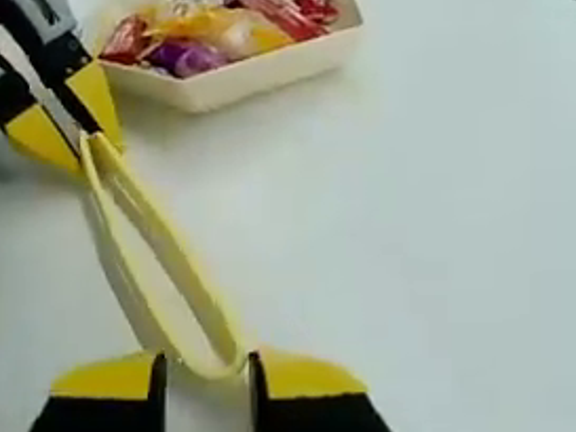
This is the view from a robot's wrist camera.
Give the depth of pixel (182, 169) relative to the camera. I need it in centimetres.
20.8 cm.
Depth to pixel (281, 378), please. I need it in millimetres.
99 mm.
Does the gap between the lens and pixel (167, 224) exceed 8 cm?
Yes.
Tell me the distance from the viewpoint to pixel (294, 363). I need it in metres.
0.107 m.
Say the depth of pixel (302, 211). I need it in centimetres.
18.6 cm.
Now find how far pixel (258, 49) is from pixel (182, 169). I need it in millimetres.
81 mm.
